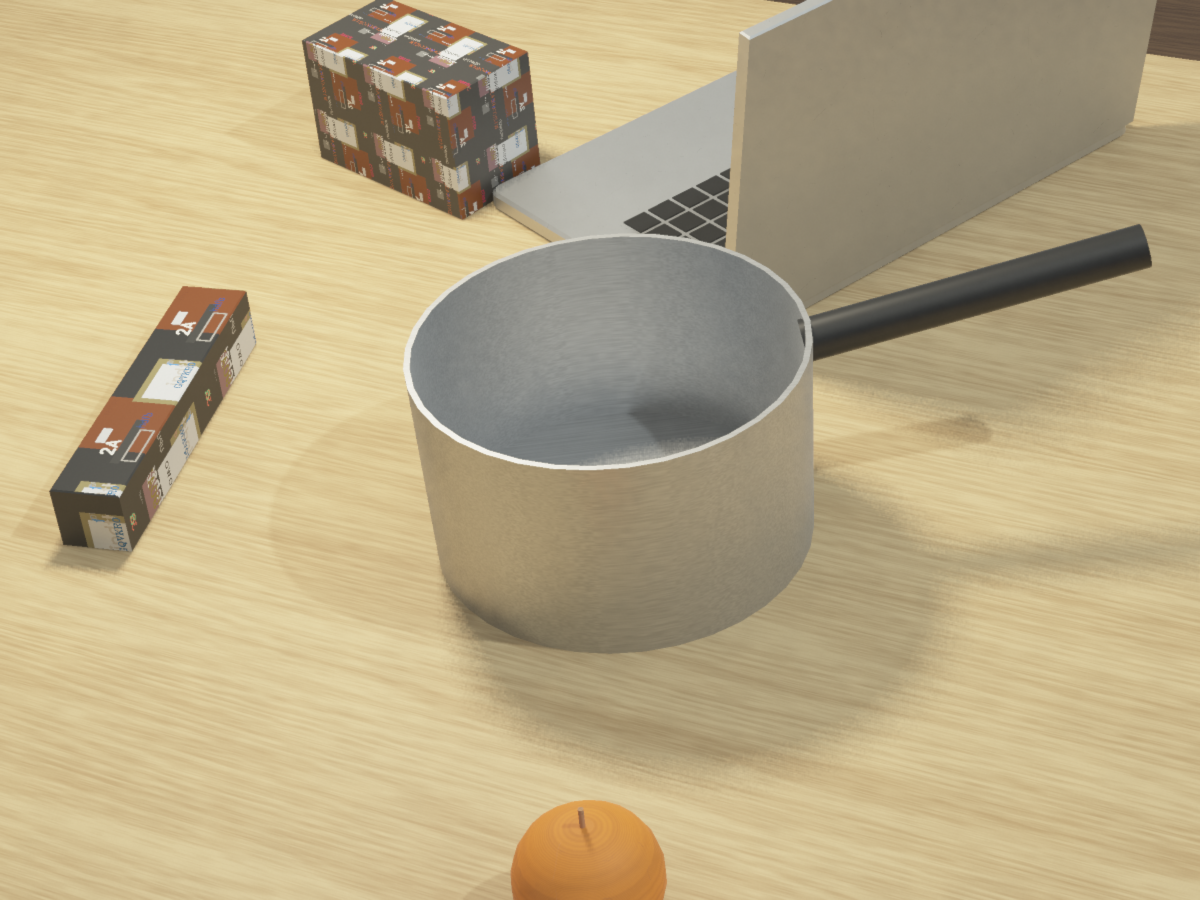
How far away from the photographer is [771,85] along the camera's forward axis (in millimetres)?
1349

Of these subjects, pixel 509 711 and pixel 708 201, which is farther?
pixel 708 201

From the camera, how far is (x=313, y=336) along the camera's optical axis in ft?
4.95

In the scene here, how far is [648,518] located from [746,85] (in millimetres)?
253

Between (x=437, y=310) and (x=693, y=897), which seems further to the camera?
(x=437, y=310)

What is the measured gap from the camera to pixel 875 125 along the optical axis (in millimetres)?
1430

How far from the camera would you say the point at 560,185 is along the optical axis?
159.6cm

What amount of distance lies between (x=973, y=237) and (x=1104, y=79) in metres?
0.13

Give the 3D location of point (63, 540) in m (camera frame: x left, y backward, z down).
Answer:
(0.281, -1.369, 0.047)

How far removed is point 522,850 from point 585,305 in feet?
1.22

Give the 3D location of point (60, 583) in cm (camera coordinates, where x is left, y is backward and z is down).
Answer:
(27.8, -134.7, 6.9)

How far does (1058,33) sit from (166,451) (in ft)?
1.83

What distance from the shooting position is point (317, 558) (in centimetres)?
134.6

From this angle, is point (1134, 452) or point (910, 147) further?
point (910, 147)

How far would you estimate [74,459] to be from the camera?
1.37 meters

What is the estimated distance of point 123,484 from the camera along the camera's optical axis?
1348 mm

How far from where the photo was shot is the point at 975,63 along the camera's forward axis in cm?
146.0
